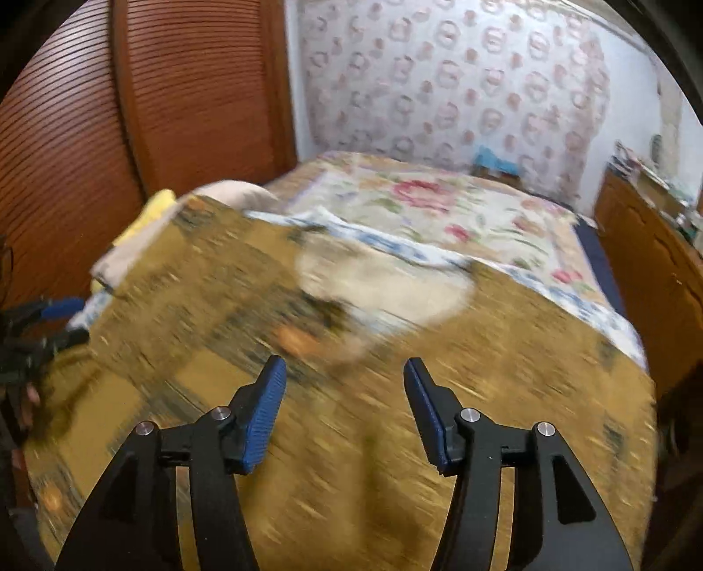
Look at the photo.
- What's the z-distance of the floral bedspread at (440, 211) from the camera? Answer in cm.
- 89.6cm.
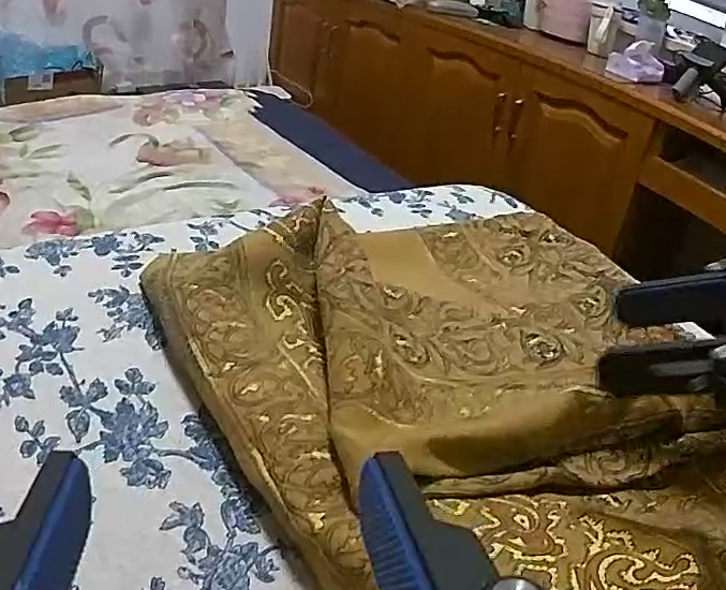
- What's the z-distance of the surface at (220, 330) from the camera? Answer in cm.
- 29.2cm.
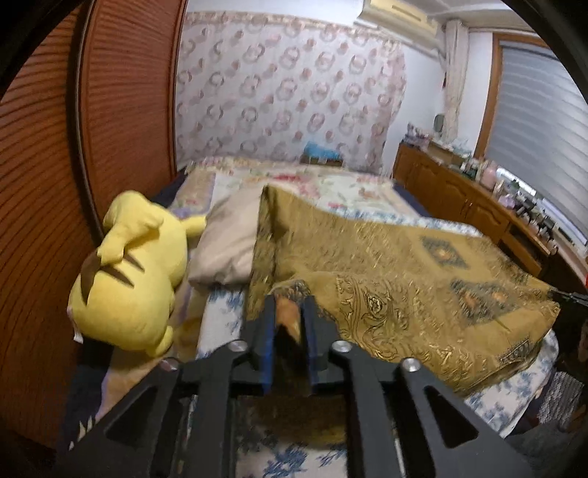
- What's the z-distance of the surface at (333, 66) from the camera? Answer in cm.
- 154.6cm.
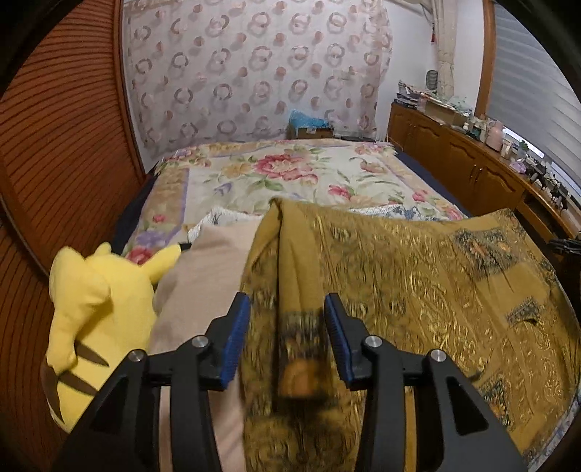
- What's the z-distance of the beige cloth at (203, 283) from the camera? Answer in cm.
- 15.9cm.
